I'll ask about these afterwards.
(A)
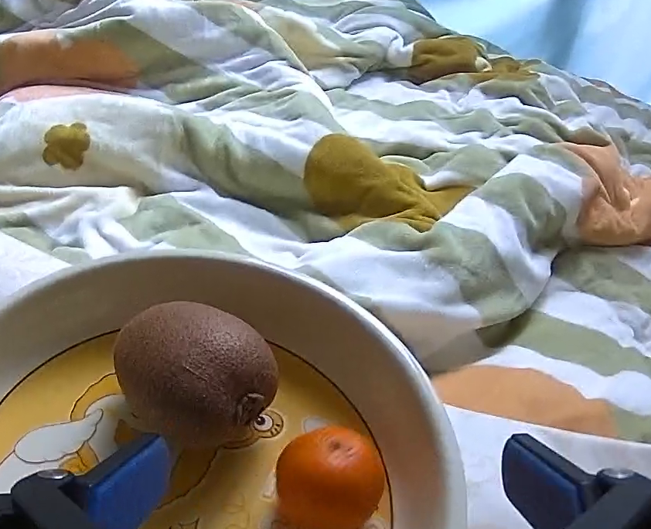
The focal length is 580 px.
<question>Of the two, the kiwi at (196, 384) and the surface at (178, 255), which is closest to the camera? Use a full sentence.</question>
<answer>In the comparison between the kiwi at (196, 384) and the surface at (178, 255), the closer to the camera is the kiwi at (196, 384).</answer>
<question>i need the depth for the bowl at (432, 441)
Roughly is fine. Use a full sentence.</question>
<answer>The photo places the bowl at (432, 441) at a depth of 18 centimeters.</answer>
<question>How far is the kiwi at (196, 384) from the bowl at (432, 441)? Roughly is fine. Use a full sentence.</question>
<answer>The distance separating the kiwi at (196, 384) and the bowl at (432, 441) is roughly 8 centimeters.</answer>
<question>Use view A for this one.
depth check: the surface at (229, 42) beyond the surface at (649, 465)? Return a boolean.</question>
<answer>true</answer>
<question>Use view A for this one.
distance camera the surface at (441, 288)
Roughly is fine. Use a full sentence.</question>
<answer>Looking through the camera, the surface at (441, 288) is about 44 centimeters away.</answer>
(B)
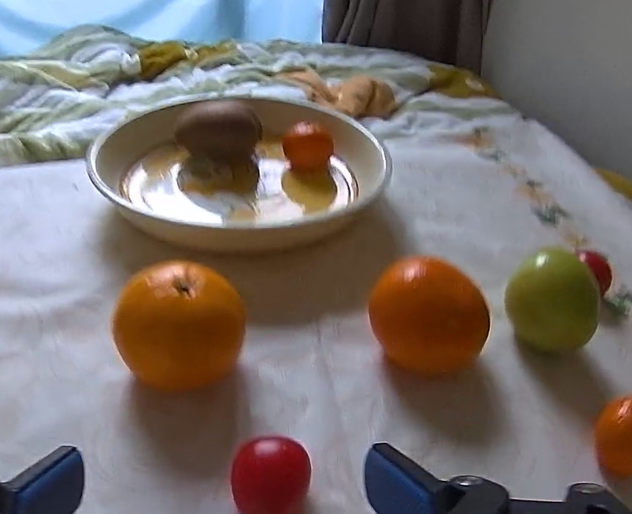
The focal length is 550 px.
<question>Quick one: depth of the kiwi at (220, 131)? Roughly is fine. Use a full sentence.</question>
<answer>The camera is separated from the kiwi at (220, 131) by 36 centimeters.</answer>
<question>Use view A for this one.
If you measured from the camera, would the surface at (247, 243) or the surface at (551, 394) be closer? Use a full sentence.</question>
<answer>Between the surface at (551, 394) and the surface at (247, 243), the nearer to the camera turns out to be the surface at (551, 394).</answer>
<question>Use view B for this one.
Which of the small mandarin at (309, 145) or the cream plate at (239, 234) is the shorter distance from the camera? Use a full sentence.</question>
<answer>Of the small mandarin at (309, 145) and the cream plate at (239, 234), the shallower in depth is the cream plate.</answer>
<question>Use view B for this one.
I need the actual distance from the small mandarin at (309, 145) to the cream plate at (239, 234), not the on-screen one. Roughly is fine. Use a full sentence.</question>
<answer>The Euclidean distance from the small mandarin at (309, 145) to the cream plate at (239, 234) measures 12 centimeters.</answer>
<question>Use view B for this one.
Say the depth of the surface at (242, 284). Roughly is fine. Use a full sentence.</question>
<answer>The surface at (242, 284) sits 29 centimeters from the camera.</answer>
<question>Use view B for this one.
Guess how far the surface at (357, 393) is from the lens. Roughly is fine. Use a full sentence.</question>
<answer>Along the camera's viewing axis, the surface at (357, 393) is 24 centimeters out.</answer>
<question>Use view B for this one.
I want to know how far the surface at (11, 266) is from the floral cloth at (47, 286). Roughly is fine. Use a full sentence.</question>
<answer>The estimated distance from the floral cloth at (47, 286) to the surface at (11, 266) is 3 centimeters.</answer>
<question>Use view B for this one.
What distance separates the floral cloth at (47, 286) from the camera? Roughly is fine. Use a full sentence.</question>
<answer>The depth of the floral cloth at (47, 286) is 27 centimeters.</answer>
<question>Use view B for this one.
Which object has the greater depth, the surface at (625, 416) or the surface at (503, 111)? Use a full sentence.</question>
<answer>Comparing the surface at (503, 111) and the surface at (625, 416), the more distant object is the surface at (503, 111).</answer>
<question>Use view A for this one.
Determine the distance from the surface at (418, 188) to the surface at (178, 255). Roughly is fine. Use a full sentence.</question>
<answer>The straight-line distance between the surface at (418, 188) and the surface at (178, 255) is 46 centimeters.</answer>
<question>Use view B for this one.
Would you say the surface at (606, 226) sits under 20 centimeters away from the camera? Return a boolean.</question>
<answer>false</answer>
